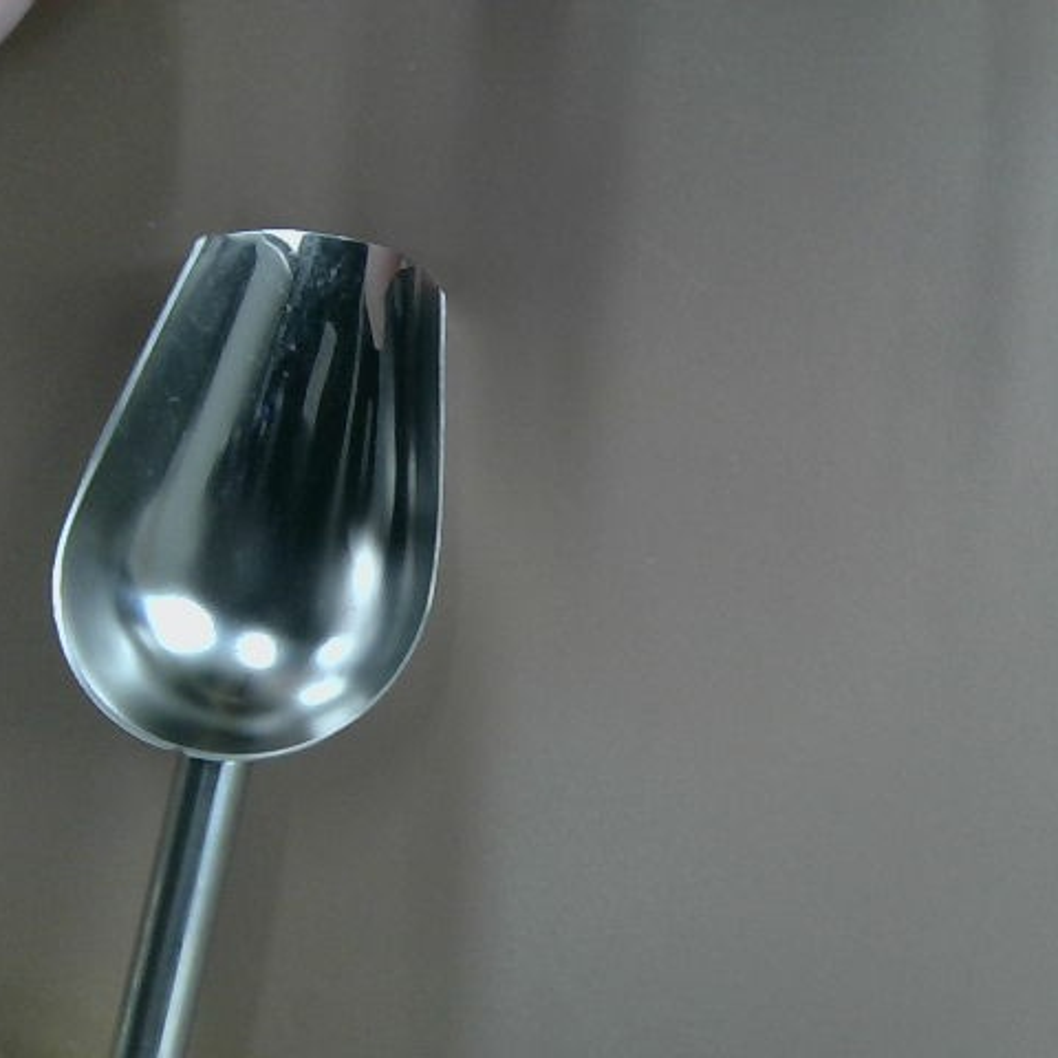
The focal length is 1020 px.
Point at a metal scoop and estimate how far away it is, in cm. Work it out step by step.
Pixel: (250, 545)
Endpoints: (57, 558), (367, 707)
Size in pixels = √((367 - 57)² + (707 - 558)²) = 344 px
Real size ≈ 8.9 cm
Distance from the camera = focal length × real size / size in pixels = 1020 × 8.9 / 344 = 26.4 cm
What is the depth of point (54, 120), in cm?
29.4
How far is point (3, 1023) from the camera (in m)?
0.32
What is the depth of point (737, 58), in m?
0.30
